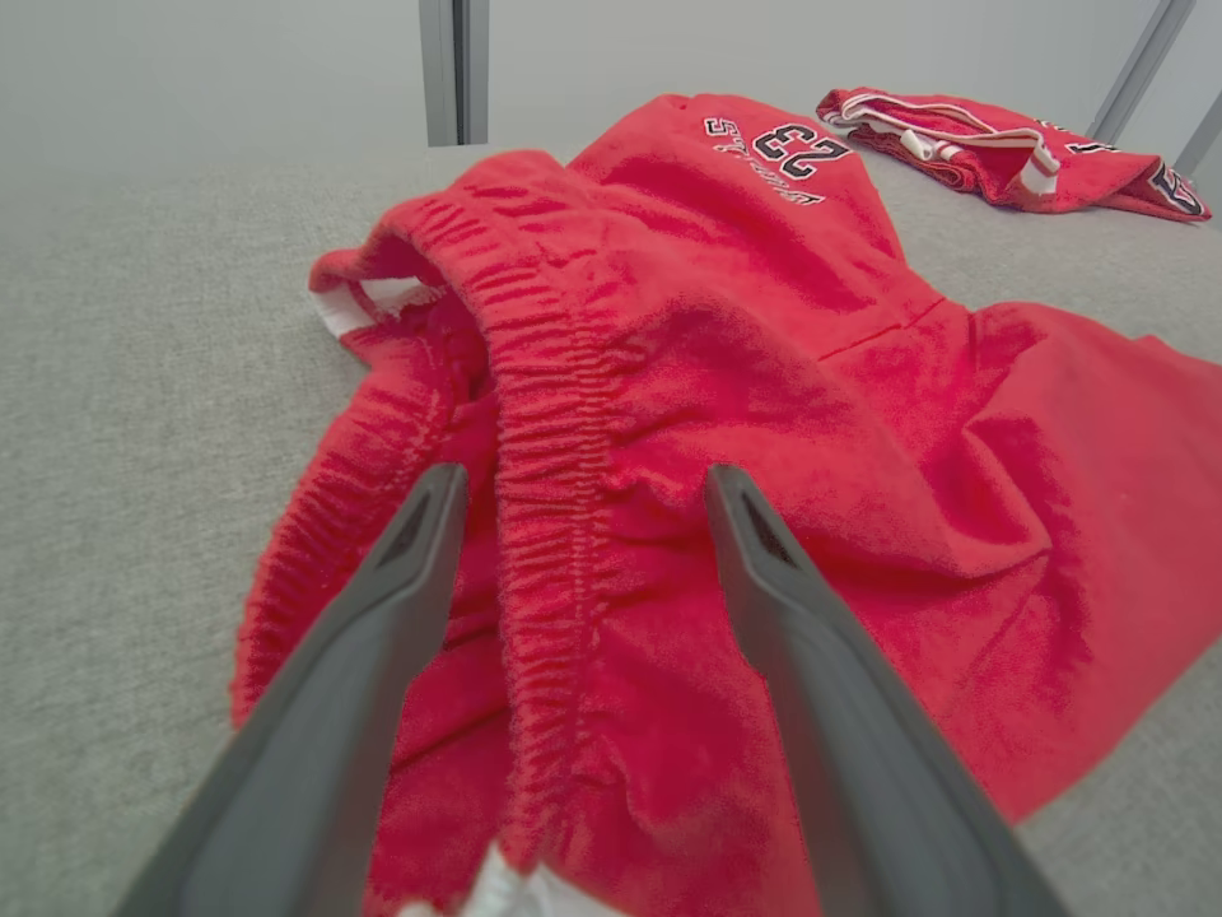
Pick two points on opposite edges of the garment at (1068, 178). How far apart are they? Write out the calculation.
Actual size ≈ 26.8 cm
Edges: (822, 102), (1205, 220)
Apparent size = √((1205 − 822)² + (220 − 102)²) = 401 px
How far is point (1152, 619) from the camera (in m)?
0.15
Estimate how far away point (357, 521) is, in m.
0.12
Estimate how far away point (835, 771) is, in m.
0.06
